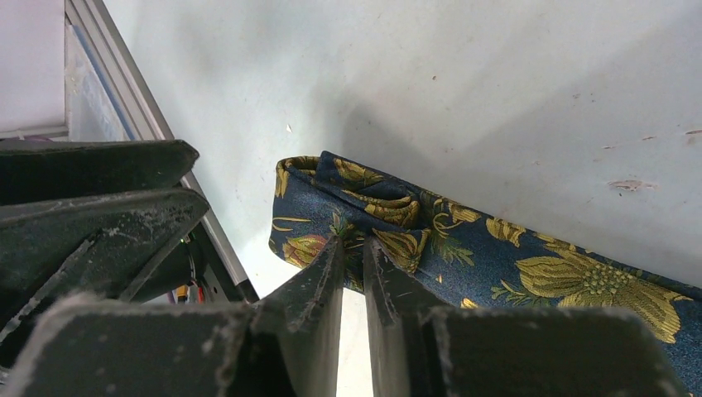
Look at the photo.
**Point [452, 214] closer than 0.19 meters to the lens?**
yep

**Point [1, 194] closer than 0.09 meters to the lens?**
nope

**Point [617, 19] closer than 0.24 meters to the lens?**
yep

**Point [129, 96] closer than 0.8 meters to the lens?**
yep

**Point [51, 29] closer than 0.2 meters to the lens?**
nope

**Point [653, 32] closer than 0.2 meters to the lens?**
yep

